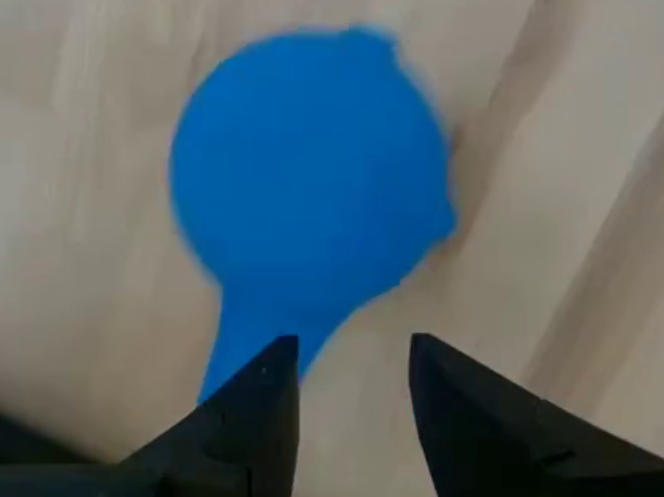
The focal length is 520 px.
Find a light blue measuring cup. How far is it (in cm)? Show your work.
Position in the image: (316, 179)
Endpoints: (291, 30), (331, 334)
Apparent span = √((331 − 291)² + (334 − 30)²) = 307 px
Actual span ≈ 9.3 cm
Depth = focal length × actual span ÷ apparent span = 520 × 9.3 ÷ 307 = 15.8 cm
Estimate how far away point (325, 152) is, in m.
0.150
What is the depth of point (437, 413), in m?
0.087
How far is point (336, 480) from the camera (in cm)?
19.1
